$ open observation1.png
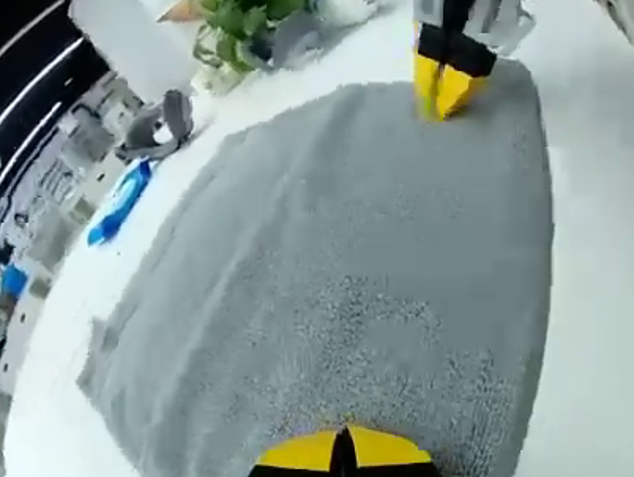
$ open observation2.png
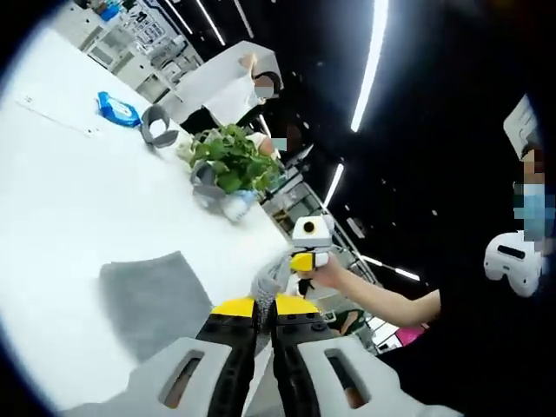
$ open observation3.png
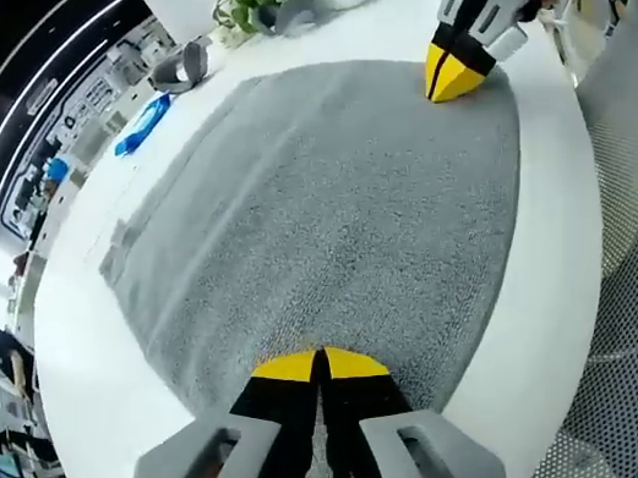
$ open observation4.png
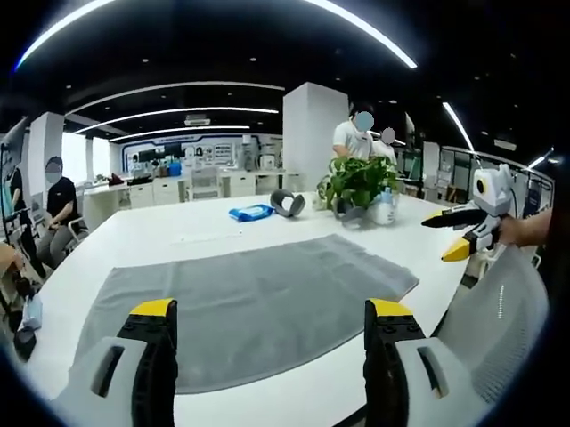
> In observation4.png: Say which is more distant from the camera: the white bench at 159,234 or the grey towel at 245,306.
white bench
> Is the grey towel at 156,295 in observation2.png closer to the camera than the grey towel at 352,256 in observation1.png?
nope
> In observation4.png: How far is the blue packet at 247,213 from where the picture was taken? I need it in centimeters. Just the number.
75.5
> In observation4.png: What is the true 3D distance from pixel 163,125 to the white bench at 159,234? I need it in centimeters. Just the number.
632.7
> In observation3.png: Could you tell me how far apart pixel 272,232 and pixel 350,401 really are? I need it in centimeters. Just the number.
12.1
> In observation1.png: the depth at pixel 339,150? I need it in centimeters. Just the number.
23.9
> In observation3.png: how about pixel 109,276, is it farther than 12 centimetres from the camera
yep
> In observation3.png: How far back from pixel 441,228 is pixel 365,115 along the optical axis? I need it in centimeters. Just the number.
6.3
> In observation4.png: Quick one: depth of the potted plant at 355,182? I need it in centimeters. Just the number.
73.4
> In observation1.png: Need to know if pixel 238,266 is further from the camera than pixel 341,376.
yep
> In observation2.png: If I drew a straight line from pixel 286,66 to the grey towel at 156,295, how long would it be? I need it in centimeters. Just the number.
406.0
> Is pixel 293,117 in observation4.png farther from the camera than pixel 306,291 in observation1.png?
yep
